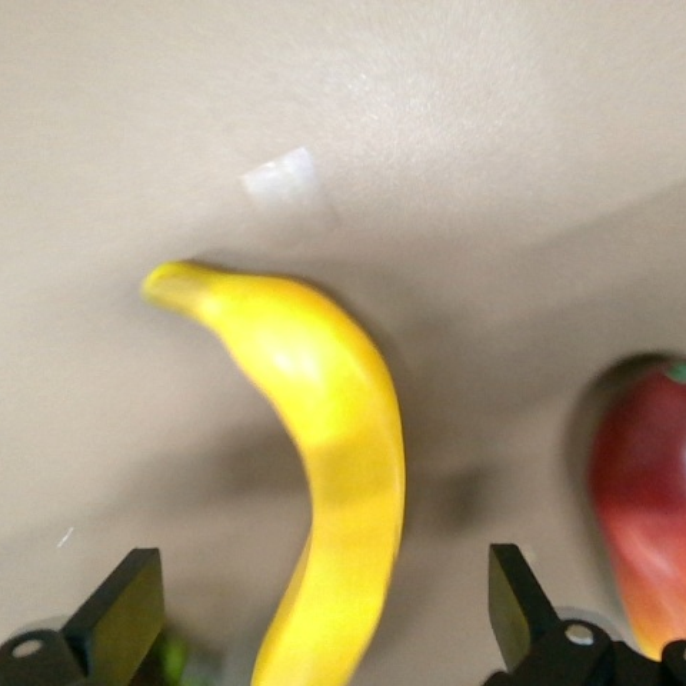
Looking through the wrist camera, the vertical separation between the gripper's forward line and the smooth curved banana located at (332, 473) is 2cm up.
